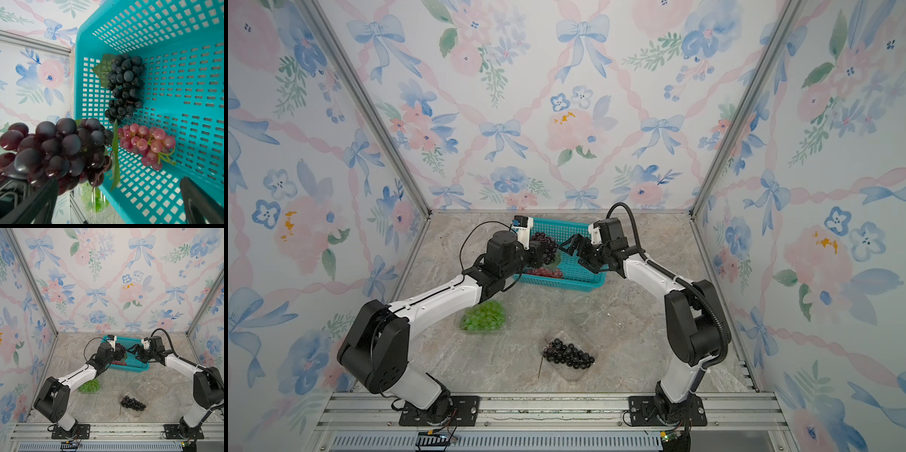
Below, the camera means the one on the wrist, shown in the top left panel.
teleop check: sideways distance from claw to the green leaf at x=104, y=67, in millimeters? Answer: Left: 45 millimeters.
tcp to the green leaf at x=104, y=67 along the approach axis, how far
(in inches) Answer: 9.2 inches.
